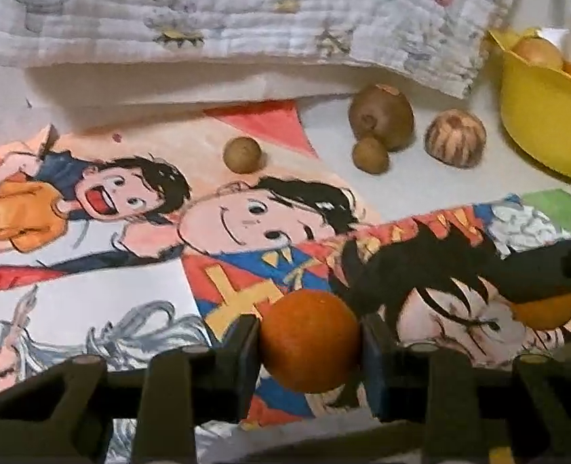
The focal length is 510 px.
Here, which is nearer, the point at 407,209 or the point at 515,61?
the point at 407,209

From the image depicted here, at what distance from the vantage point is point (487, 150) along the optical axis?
1.444 ft

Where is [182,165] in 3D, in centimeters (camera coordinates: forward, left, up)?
(36.6, 7.7, 4.9)

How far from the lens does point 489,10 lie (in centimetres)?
39.9

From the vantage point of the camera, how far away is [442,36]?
1.305 ft

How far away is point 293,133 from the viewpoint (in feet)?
1.35

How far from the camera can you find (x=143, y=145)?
0.37m

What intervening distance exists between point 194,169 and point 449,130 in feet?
0.68

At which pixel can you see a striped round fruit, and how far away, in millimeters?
(456, 138), 391 millimeters

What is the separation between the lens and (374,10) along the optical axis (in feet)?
1.20

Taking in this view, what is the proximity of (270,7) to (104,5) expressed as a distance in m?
0.12

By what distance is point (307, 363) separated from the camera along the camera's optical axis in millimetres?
139

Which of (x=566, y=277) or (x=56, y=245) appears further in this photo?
(x=56, y=245)

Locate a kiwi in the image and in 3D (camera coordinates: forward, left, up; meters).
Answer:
(381, 116), at (0.395, -0.077, 0.093)

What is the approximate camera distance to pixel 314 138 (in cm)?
42.2

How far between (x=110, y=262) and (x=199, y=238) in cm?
5.7

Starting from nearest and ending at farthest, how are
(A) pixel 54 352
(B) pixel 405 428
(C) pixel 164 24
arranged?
1. (B) pixel 405 428
2. (A) pixel 54 352
3. (C) pixel 164 24

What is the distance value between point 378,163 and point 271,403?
0.739 ft

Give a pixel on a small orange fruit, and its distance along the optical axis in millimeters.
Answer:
[308, 333], 141 millimeters

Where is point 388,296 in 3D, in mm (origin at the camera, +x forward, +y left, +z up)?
(272, -56, -36)
